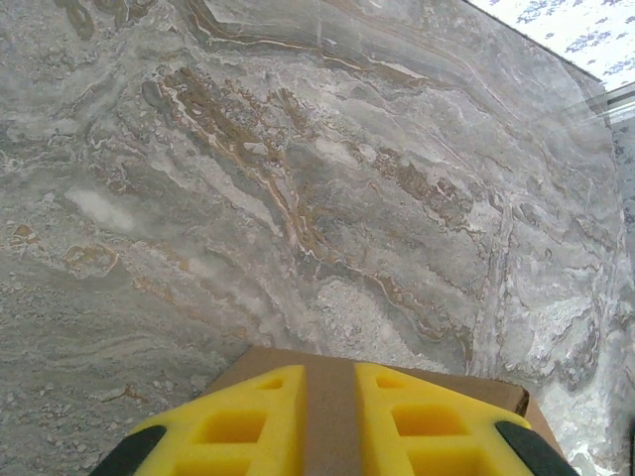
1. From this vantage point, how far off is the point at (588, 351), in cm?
around 45.4cm
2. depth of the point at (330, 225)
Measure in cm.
around 27.3cm
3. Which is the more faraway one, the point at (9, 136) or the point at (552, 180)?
the point at (552, 180)
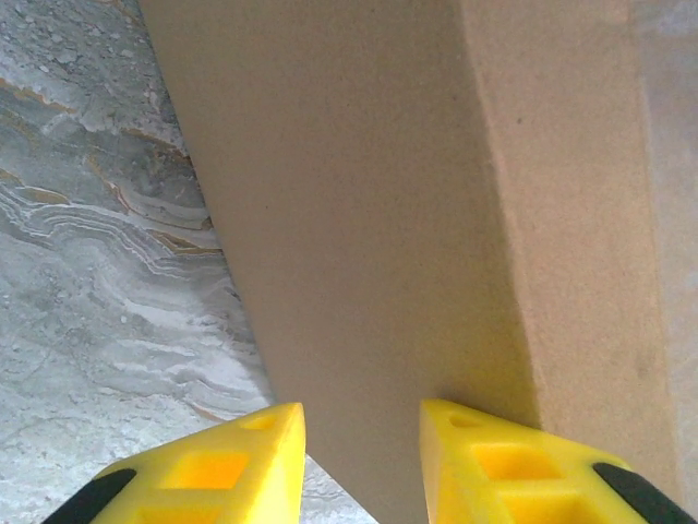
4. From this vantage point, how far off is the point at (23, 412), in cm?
around 16.4cm
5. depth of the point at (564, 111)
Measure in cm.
around 7.2cm
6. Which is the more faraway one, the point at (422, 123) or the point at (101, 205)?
the point at (101, 205)
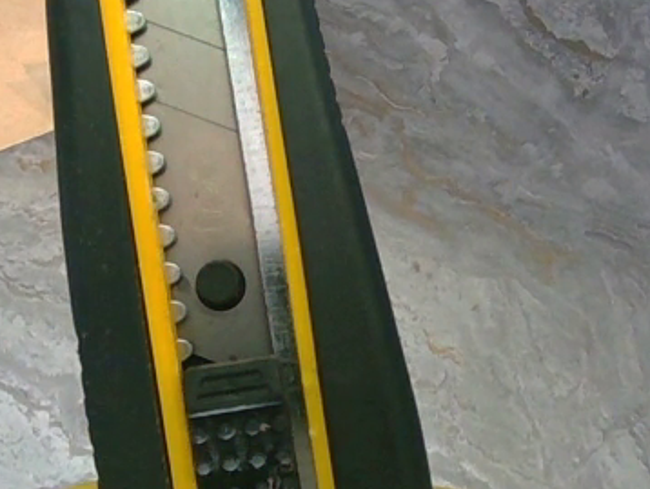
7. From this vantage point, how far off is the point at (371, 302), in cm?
around 7.4cm
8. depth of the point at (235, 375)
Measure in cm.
around 7.4cm
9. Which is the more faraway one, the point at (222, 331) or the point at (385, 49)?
the point at (385, 49)
